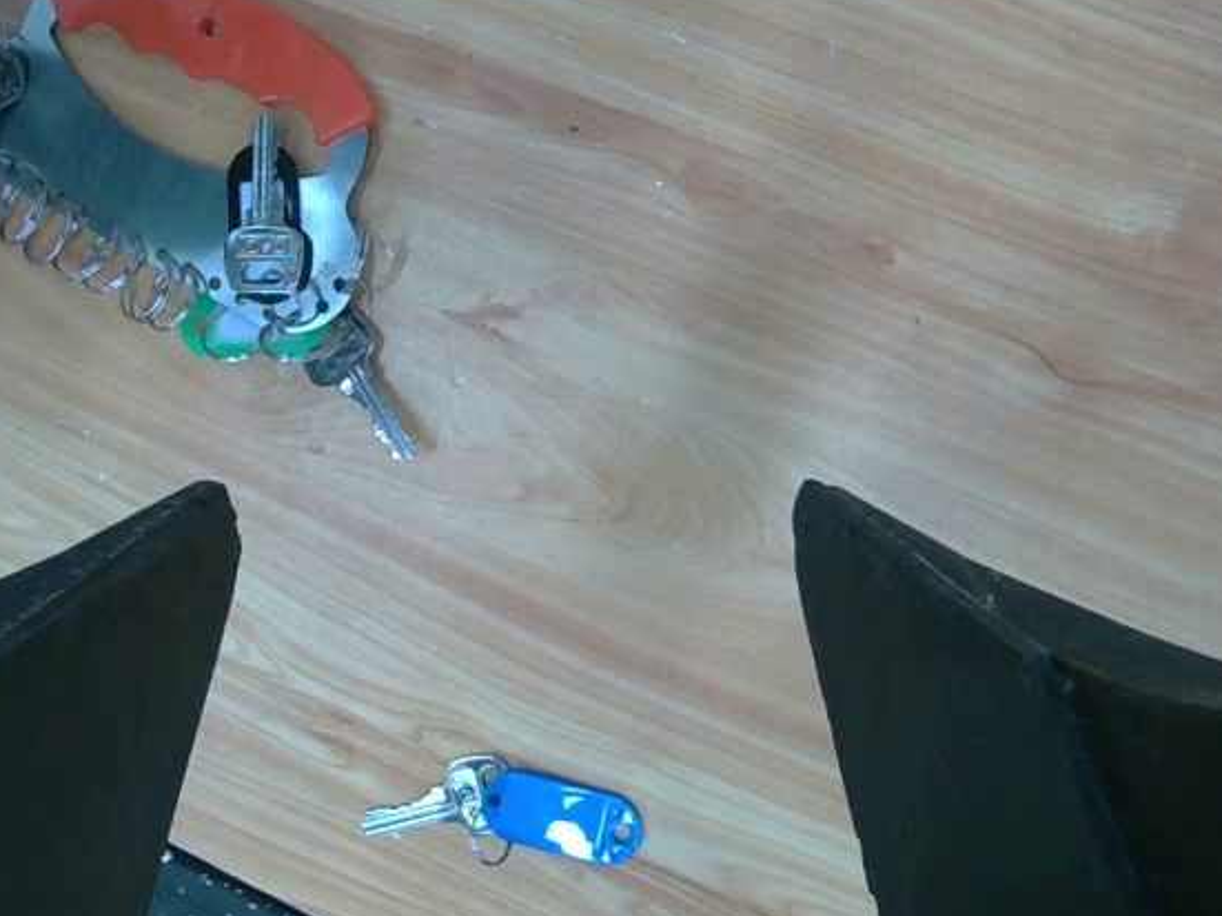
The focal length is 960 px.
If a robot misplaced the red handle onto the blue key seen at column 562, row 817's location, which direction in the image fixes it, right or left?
left
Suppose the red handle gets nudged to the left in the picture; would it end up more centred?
no
